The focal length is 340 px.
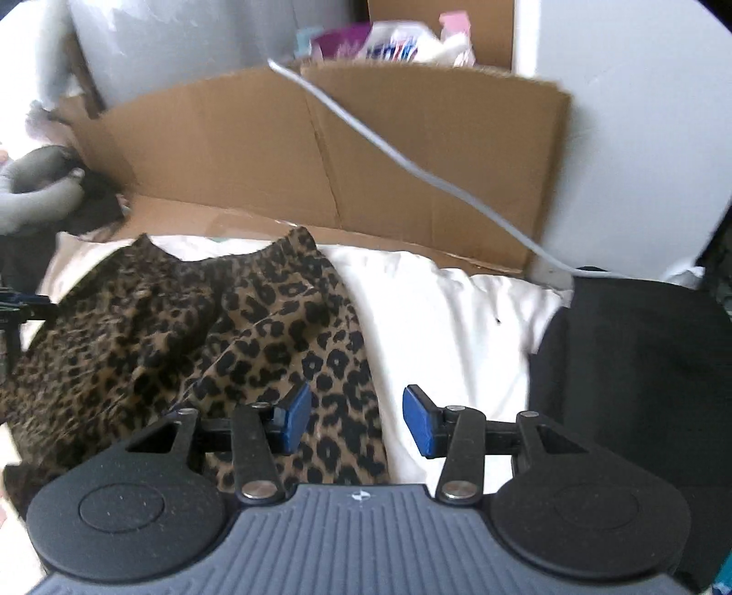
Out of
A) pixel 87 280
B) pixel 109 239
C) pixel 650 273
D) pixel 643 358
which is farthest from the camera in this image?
pixel 109 239

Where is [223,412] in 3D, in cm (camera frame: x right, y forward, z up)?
(-12.2, 26.6, -8.8)

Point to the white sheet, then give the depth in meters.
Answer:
[438,320], 0.292 meters

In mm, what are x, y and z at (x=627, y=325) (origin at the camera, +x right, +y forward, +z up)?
(221, 223, -12)

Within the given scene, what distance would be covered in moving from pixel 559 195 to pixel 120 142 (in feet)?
2.37

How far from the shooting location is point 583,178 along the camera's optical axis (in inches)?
9.35

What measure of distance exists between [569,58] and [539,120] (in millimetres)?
62

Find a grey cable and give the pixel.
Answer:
[411,165]

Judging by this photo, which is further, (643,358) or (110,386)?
(110,386)

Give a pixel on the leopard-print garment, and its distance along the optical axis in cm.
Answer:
(182, 338), 30.2 cm

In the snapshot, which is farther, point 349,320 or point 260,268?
point 260,268

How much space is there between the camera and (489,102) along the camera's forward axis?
210mm

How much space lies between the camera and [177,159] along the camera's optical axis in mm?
451

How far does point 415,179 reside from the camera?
0.31 m

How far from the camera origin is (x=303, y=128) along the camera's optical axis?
315 mm

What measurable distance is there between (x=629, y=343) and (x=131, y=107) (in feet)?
2.41

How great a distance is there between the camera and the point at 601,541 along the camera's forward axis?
0.04m

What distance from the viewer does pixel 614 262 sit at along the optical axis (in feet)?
0.93

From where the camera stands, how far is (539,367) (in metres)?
0.24

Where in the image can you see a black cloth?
[631, 366]

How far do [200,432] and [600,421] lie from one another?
0.25 metres
